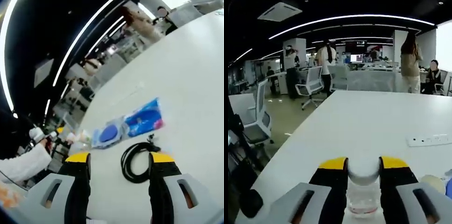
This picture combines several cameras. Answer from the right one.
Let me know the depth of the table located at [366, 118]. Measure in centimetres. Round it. That's 51 centimetres.
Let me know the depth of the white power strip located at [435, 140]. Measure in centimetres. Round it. That's 30 centimetres.
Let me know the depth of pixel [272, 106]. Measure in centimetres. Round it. That's 315 centimetres.
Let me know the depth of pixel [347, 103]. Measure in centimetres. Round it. That's 69 centimetres.
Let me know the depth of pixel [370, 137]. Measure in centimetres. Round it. That's 40 centimetres.
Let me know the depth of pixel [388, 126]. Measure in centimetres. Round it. That's 44 centimetres.
